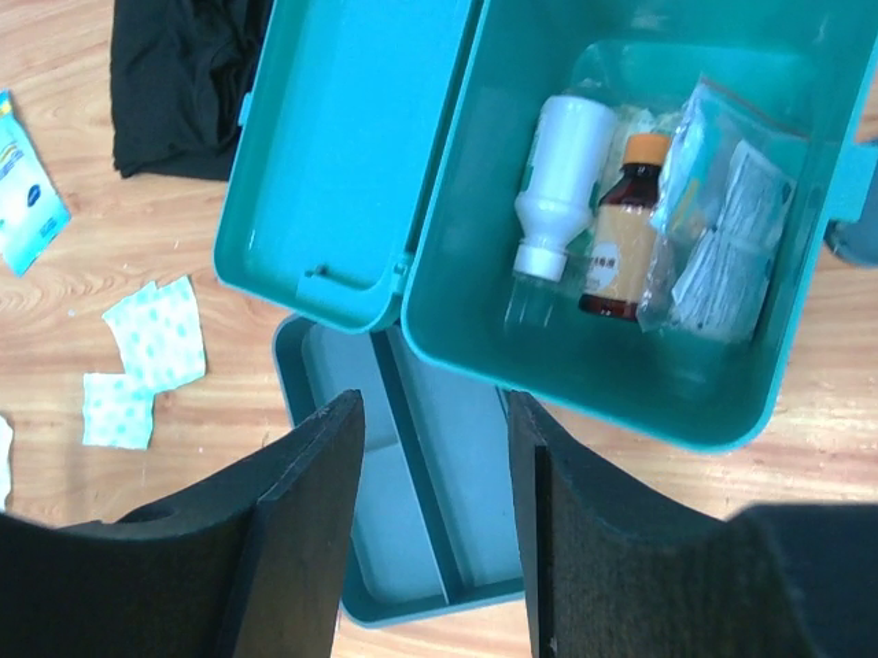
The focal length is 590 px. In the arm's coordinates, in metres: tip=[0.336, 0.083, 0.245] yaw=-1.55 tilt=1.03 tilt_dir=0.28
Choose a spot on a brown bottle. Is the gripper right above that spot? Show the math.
Brown bottle: pixel (623, 233)
Going straight down, the gripper lands at: (561, 396)
Error right in the picture ≈ 0.026 m
Error up in the picture ≈ 0.083 m
Picture right, in the arm's axes = (cos(yaw), sin(yaw)) = (cos(-1.55), sin(-1.55)) = (0.021, -1.000)
Picture up, in the arm's axes = (-sin(yaw), cos(yaw)) = (1.000, 0.021)
Move = error right * picture right + error up * picture up = 0.026 * (0.021, -1.000) + 0.083 * (1.000, 0.021) = (0.084, -0.024) m
Goal = tip + move = (0.336, 0.083) + (0.084, -0.024) = (0.420, 0.059) m
Length of the move = sqrt(0.084^2 + (-0.024)^2) = 0.087 m
Lined up (within 0.02 m)? 0.087 >= 0.02, so no
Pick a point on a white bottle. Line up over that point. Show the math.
White bottle: pixel (561, 178)
Going straight down, the gripper lands at: (561, 396)
Error right in the picture ≈ -0.007 m
Error up in the picture ≈ 0.117 m
Picture right, in the arm's axes = (cos(yaw), sin(yaw)) = (cos(-1.55), sin(-1.55)) = (0.021, -1.000)
Picture up, in the arm's axes = (-sin(yaw), cos(yaw)) = (1.000, 0.021)
Move = error right * picture right + error up * picture up = -0.007 * (0.021, -1.000) + 0.117 * (1.000, 0.021) = (0.117, 0.009) m
Goal = tip + move = (0.336, 0.083) + (0.117, 0.009) = (0.453, 0.092) m
Length of the move = sqrt(0.117^2 + 0.009^2) = 0.117 m
Lined up to begin with (within 0.02 m)? 0.117 >= 0.02, so no
